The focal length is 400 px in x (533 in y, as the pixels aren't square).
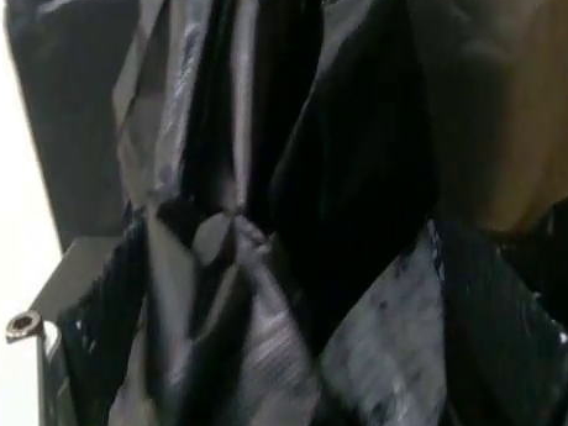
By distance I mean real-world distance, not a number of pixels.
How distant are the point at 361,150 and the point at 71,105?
0.445 feet

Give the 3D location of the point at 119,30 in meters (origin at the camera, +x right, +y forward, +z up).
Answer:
(-0.071, 0.169, 0.059)

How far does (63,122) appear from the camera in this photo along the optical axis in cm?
18.1

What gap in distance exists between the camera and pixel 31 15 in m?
0.168

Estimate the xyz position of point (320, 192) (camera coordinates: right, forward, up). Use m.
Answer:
(0.010, 0.118, 0.004)

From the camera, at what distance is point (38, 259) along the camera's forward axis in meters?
0.208

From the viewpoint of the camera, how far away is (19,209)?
197 millimetres

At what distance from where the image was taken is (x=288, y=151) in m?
0.115

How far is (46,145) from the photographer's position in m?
0.185

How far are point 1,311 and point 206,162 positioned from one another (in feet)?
0.545

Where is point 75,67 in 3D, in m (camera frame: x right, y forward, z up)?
(-0.093, 0.173, 0.049)

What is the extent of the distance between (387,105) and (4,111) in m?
0.175

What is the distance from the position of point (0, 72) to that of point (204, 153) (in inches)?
5.11

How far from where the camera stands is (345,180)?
11.9cm

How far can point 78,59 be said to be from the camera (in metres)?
0.172

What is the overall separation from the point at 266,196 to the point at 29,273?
16.4cm

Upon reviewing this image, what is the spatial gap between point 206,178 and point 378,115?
5.2 cm

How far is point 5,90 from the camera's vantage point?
7.10 inches
